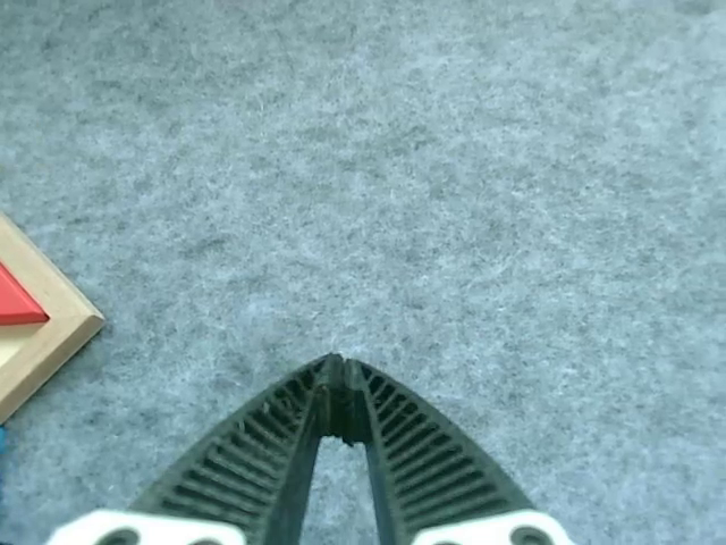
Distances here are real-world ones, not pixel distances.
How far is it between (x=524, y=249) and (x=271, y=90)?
11.2 cm

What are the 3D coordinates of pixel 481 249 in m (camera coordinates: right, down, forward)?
(0.034, -0.008, 0.166)

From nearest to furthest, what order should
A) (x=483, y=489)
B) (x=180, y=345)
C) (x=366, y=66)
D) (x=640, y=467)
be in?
(x=483, y=489), (x=640, y=467), (x=180, y=345), (x=366, y=66)

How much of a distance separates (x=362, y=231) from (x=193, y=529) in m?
0.113

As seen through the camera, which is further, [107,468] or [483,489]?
[107,468]

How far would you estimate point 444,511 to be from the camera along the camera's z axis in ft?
0.266

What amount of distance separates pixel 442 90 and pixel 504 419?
0.118 metres

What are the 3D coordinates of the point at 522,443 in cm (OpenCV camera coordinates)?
(4.1, 4.8, 14.4)

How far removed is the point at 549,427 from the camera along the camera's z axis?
145mm

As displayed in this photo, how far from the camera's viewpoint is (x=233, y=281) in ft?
0.555

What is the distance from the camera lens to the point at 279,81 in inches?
7.78

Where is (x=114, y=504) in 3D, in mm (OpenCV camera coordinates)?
(-75, 67, 147)

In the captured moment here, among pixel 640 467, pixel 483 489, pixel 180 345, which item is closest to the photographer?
pixel 483 489

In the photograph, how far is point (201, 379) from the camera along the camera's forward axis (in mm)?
158

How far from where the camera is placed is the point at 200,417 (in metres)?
0.154

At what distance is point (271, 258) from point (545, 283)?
8.9cm

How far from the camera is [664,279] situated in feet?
0.516

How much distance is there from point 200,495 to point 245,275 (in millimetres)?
94

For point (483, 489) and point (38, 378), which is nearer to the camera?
point (483, 489)

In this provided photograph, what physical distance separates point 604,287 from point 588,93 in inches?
2.91

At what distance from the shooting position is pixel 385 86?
0.193 m

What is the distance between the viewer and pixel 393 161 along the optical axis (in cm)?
18.1
